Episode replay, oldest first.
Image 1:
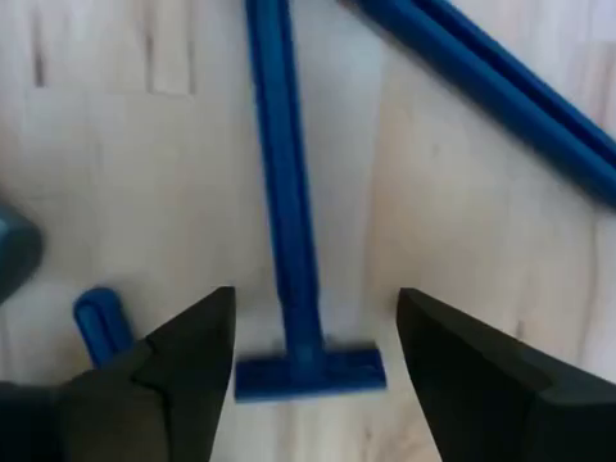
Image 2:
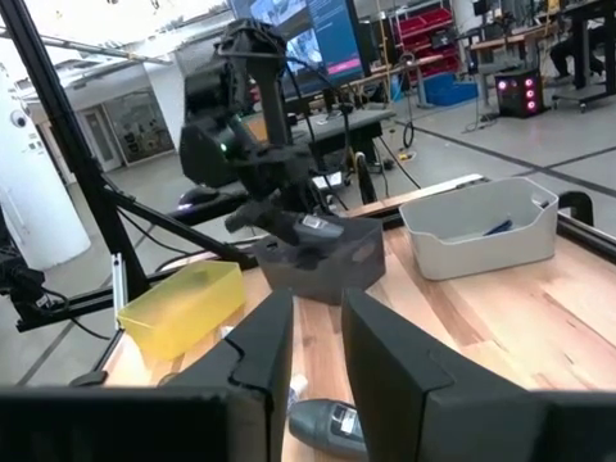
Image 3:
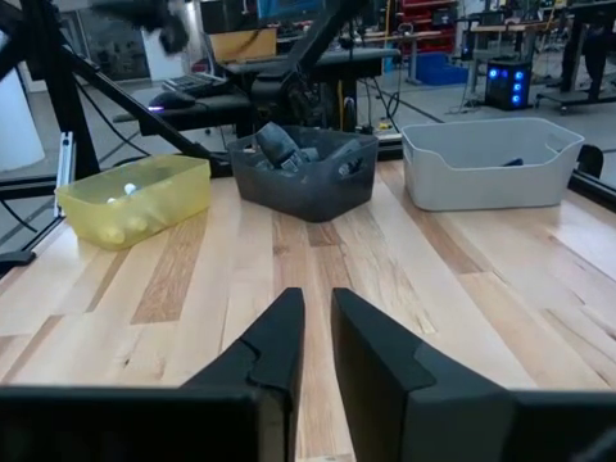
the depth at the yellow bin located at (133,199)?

That's 50.1 cm.

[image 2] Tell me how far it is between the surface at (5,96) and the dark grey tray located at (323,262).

Around 430.4 cm, point to point.

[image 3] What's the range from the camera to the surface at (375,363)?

The camera is 7.1 cm from the surface at (375,363).

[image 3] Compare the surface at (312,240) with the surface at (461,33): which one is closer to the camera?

the surface at (312,240)

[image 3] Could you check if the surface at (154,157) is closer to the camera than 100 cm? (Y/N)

Y

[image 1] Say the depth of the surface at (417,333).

About 9.4 cm from the camera.

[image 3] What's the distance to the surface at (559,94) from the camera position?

464.1 cm from the camera.

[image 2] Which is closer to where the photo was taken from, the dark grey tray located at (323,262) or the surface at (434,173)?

The dark grey tray located at (323,262).

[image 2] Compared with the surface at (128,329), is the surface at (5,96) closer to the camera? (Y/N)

N

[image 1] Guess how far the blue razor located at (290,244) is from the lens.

It's 10.4 cm away.

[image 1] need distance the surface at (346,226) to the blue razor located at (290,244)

1.7 cm

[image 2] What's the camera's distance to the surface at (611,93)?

Approximately 423.6 cm.

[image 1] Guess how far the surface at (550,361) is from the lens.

7.0 cm.

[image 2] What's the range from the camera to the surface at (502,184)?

I'd say 68.7 cm.

